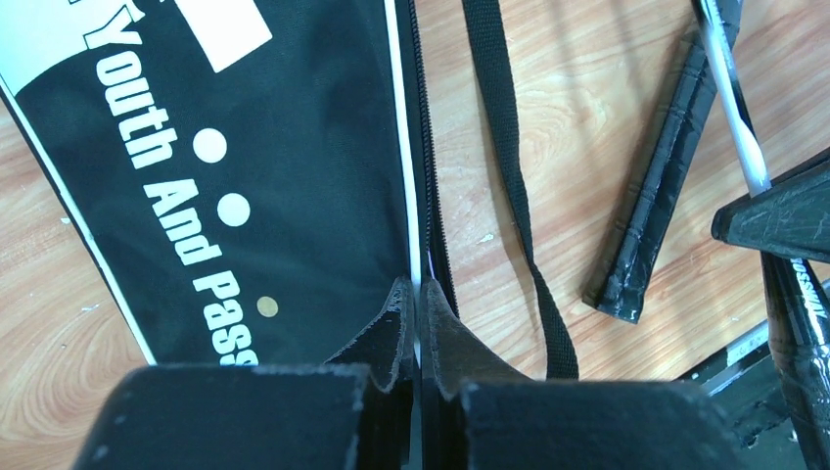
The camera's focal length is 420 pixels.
Relative to the gripper, how far over to the left or right is the strap?
A: right 40 millimetres
B: left 40 millimetres
A
Report the distance the strap lies ahead of the fingertips along the gripper's heading.
A: 158 millimetres
B: 226 millimetres
C: 325 millimetres
D: 110 millimetres
D
